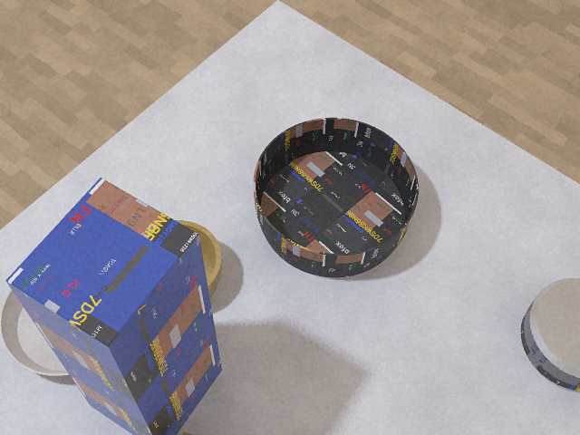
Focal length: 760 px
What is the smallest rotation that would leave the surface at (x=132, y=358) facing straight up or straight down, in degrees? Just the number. 90
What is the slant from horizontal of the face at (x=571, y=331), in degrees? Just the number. 0
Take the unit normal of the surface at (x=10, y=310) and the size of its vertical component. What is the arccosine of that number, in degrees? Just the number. 63
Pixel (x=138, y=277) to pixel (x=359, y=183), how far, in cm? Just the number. 32.7
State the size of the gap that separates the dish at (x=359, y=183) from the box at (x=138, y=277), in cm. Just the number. 10.3
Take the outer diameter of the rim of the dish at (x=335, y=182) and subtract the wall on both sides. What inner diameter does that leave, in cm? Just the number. 13.4
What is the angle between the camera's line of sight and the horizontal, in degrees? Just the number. 59
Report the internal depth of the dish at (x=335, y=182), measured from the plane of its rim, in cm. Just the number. 4.4
